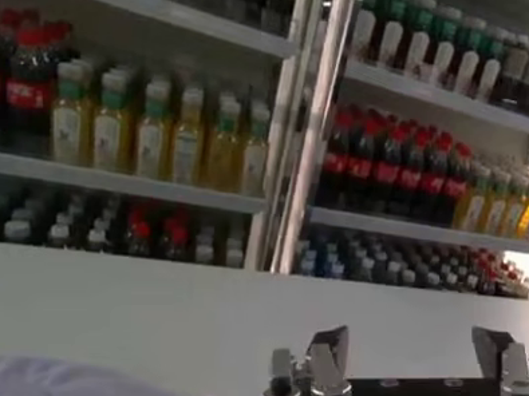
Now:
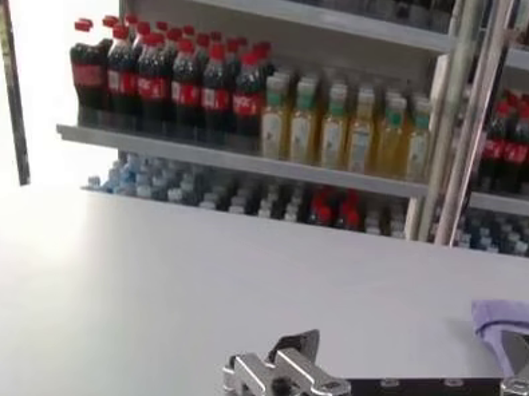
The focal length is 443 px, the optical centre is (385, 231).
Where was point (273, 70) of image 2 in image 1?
[72, 56]
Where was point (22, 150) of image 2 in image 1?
out of view
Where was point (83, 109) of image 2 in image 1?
out of view
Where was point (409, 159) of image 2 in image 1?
[244, 171]
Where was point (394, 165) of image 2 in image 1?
[228, 176]
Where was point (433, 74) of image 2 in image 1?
[277, 81]
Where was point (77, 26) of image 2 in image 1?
out of view
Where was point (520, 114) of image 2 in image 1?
[365, 128]
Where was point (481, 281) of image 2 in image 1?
[300, 315]
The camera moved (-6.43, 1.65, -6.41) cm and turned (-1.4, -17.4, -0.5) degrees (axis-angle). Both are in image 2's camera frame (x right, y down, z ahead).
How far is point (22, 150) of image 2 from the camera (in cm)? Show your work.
Same point in image 1: out of view, so can't triangulate
Depth ≈ 95.2 cm
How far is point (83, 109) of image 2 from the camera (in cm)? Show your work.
Same point in image 1: out of view, so can't triangulate
Depth ≈ 103.0 cm
